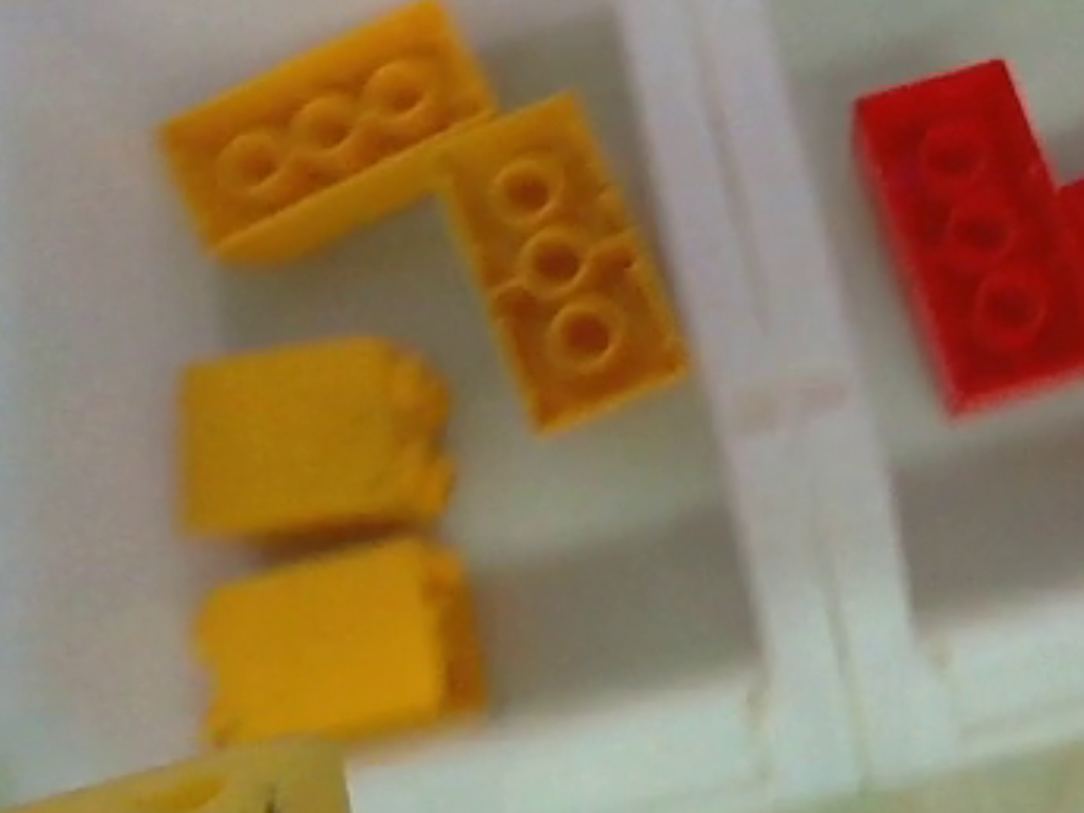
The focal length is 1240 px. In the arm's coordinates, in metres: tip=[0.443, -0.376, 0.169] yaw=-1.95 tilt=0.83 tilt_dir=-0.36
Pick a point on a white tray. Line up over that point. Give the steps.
White tray: at (732, 408)
Going straight down, the gripper lands at: (759, 735)
Error right in the picture: about -0.003 m
Error up in the picture: about 0.044 m
Picture right, in the arm's axes = (cos(yaw), sin(yaw)) = (cos(-1.95), sin(-1.95)) = (-0.370, -0.929)
Picture up, in the arm's axes = (-sin(yaw), cos(yaw)) = (0.929, -0.370)
Move = error right * picture right + error up * picture up = -0.003 * (-0.370, -0.929) + 0.044 * (0.929, -0.370) = (0.042, -0.013) m
New position = tip + move = (0.443, -0.376) + (0.042, -0.013) = (0.485, -0.389) m
Length of the move = sqrt(0.042^2 + (-0.013)^2) = 0.044 m
Lined up to begin with (within 0.02 m)? 0.044 >= 0.02, so no
